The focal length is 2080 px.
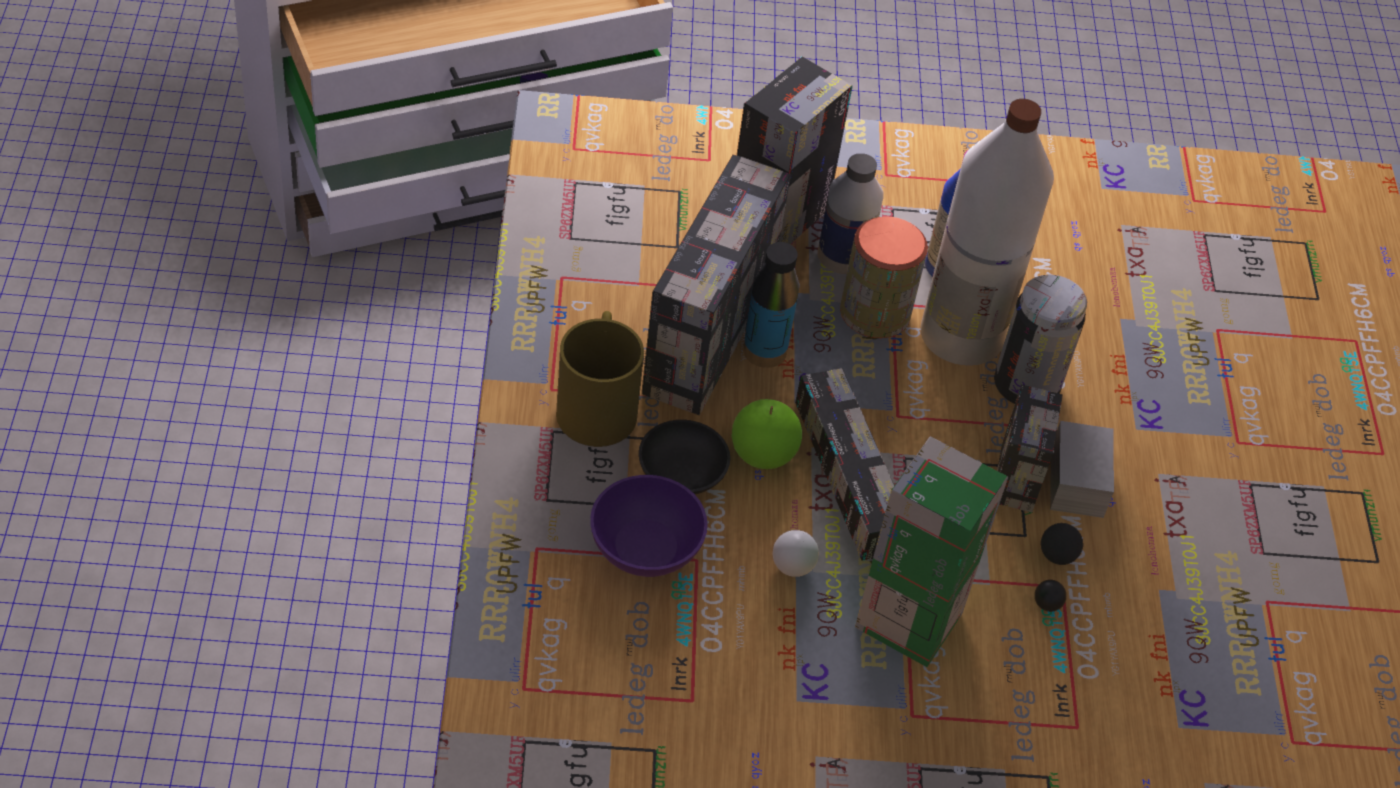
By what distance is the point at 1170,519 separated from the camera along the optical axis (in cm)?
201.6

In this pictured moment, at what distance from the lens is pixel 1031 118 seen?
1.90m

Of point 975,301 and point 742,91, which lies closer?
point 975,301

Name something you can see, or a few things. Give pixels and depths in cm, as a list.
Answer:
- bottle (988, 240): 198.3 cm
- jar (1041, 336): 200.3 cm

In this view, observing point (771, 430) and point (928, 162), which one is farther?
point (928, 162)

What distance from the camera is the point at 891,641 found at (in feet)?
6.18

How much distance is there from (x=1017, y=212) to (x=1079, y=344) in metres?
0.25

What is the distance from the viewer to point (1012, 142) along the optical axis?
6.306 feet

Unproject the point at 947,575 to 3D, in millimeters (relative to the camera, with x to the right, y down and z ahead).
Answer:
(212, 155, 1775)

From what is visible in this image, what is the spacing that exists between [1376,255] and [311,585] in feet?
4.99

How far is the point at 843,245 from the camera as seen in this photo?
2.15 meters

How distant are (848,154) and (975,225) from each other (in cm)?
35.8

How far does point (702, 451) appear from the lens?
201.0 centimetres

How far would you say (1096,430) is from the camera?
202.5 centimetres

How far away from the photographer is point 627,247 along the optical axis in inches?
85.97

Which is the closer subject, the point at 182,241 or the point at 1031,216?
the point at 1031,216

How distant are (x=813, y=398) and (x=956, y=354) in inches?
7.20

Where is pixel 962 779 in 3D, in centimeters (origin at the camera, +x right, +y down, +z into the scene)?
(22.9, 33.6, 180.9)
